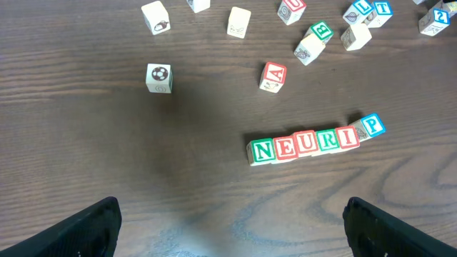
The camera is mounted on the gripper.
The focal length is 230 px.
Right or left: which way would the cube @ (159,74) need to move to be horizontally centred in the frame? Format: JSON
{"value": "right"}
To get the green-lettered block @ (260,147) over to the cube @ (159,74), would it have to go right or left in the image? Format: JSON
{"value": "left"}
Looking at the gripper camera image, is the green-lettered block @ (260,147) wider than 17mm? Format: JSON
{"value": true}
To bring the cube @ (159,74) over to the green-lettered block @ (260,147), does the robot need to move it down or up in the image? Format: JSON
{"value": "down"}
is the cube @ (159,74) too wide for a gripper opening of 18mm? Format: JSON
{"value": true}
